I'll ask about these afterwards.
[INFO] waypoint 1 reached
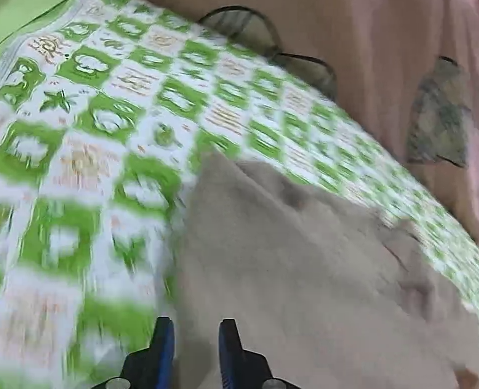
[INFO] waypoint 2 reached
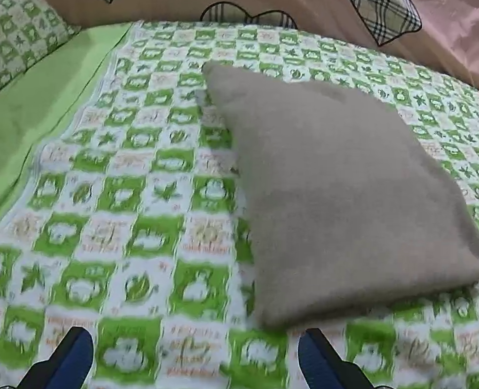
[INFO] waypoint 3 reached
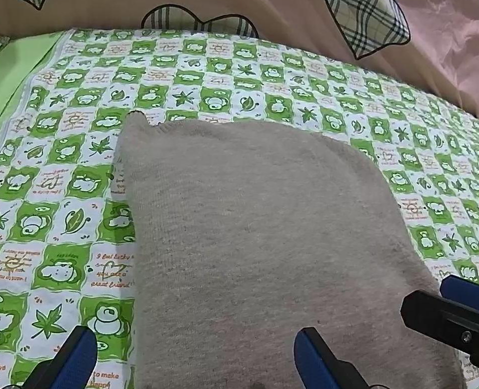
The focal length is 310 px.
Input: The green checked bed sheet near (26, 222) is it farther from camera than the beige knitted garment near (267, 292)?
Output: Yes.
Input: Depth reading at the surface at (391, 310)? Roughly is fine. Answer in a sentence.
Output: I'd estimate 19 cm.
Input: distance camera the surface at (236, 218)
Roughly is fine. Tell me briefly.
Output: Roughly 21 cm from the viewpoint.
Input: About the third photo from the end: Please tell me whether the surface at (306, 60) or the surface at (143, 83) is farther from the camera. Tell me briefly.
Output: Looks like the surface at (306, 60).
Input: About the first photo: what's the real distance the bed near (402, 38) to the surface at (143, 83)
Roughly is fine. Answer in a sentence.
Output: It's about 34 cm.
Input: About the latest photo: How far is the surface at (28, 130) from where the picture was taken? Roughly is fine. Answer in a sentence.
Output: Its depth is about 31 cm.
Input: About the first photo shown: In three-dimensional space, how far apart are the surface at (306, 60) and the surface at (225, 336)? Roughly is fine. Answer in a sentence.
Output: I'd say 38 cm.
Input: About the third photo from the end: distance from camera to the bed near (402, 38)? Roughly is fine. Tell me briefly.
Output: Estimated at 34 cm.
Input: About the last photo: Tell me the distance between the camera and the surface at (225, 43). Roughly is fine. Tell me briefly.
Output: 48 cm.
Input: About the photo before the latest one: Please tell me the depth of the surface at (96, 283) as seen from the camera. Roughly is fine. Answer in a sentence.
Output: The camera is 20 cm from the surface at (96, 283).
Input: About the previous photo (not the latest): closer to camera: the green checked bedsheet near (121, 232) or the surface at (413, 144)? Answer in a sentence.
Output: The green checked bedsheet near (121, 232) sits closer.
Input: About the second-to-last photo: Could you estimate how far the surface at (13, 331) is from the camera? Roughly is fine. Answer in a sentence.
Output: The camera is 15 cm from the surface at (13, 331).
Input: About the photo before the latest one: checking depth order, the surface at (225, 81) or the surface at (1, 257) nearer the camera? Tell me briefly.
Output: the surface at (1, 257)
